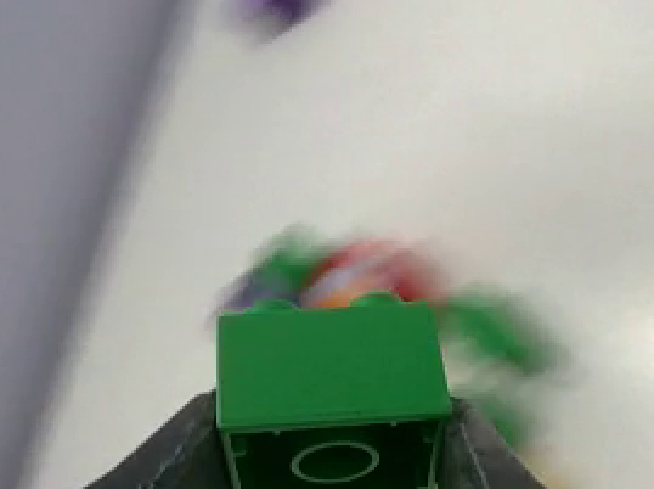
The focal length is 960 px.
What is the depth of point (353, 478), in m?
0.148
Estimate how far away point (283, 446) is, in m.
0.140
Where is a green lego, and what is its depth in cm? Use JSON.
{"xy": [331, 397], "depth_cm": 13.5}
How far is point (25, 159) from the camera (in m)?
0.786
